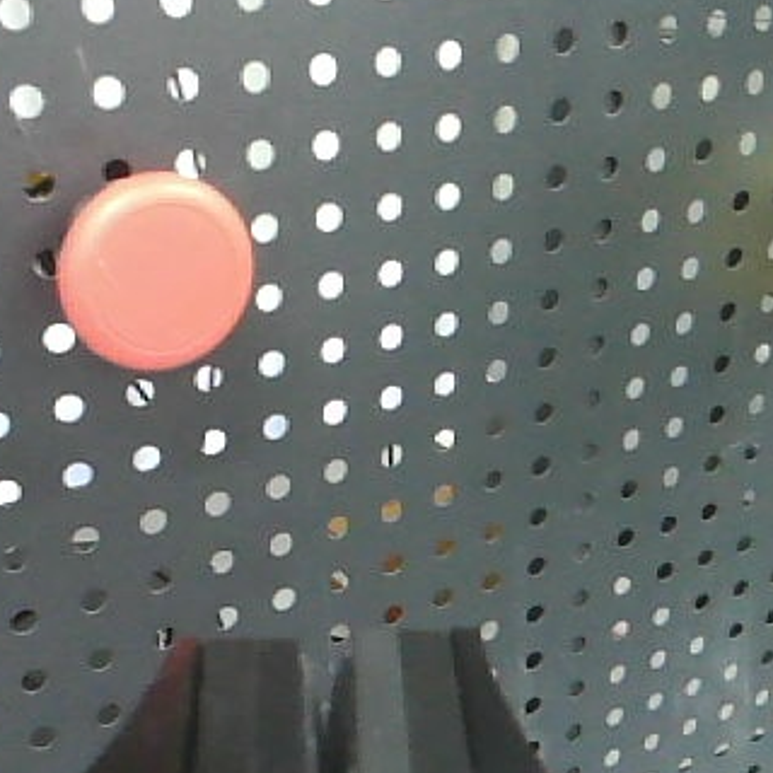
> With pixel x increasing to the right, is the image centre's x minus the red button located at column 153, row 274's x-coordinate negative or positive?
positive
> If the left half of the photo were blacked out, could you still see the black pegboard located at column 593, row 491?
yes
> Suppose the picture is shown in a mirror. Does the black pegboard located at column 593, row 491 then appear on the left?
yes
